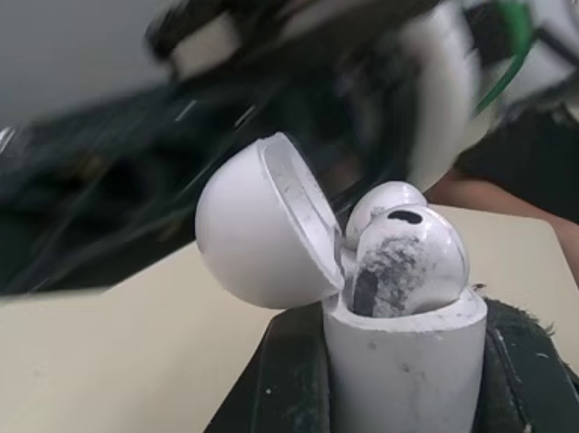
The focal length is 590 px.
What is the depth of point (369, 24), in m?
0.10
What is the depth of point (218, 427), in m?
0.07
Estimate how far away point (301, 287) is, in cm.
7.5
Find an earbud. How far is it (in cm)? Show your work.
Pixel: (410, 257)
Edges: (356, 261), (467, 261)
Size in the image = 467 - 356 = 111 px
True size ≈ 1.4 cm
Distance from the camera = focal length * true size / size in the image = 590 * 1.4 / 111 = 7.4 cm
